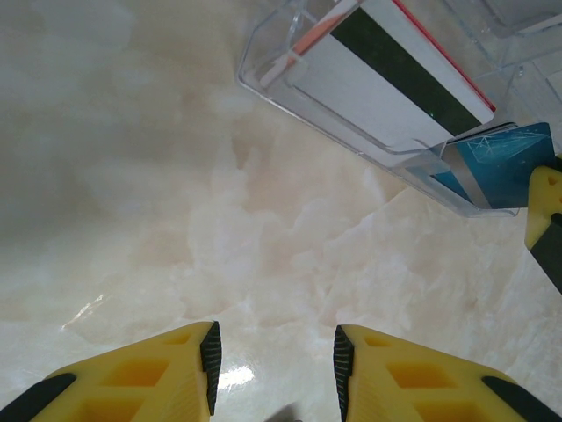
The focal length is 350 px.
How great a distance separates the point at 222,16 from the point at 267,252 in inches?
3.83

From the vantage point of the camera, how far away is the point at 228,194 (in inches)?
5.57

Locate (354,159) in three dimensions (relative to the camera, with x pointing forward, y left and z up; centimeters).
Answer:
(17.8, -4.1, 2.8)

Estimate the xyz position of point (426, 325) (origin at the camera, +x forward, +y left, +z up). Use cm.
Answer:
(23.7, -10.4, -7.7)

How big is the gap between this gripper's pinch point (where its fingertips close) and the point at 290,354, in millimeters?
86

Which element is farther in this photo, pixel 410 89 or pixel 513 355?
pixel 513 355

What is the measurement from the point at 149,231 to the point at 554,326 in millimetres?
457

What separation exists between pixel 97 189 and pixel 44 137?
2.2cm

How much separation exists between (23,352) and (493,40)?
12.15 inches

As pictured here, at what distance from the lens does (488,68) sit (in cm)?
23.7

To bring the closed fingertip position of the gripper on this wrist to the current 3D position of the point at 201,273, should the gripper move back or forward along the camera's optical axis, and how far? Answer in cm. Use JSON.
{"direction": "forward", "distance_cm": 4.6}

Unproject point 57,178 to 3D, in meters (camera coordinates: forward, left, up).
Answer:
(0.108, 0.069, 0.011)

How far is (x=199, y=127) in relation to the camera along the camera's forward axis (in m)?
0.13

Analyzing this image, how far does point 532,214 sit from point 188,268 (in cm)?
16.2

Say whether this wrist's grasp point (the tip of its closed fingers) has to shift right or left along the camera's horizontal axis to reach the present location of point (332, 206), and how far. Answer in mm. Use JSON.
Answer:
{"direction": "right", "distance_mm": 28}

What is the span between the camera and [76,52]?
106 mm

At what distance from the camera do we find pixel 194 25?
12.5cm

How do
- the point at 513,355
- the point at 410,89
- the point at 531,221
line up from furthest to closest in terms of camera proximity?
1. the point at 513,355
2. the point at 531,221
3. the point at 410,89

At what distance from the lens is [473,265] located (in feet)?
0.86

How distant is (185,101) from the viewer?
4.99 inches

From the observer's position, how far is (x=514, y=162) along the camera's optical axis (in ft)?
0.56

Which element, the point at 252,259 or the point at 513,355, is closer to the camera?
the point at 252,259

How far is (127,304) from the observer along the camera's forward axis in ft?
0.41

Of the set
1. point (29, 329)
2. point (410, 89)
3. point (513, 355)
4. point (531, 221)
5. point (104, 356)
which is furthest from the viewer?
point (513, 355)

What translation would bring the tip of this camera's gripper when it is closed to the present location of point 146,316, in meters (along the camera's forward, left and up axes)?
(0.036, 0.049, -0.004)

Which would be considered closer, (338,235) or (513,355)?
(338,235)

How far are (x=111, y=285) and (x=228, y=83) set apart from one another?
0.285ft
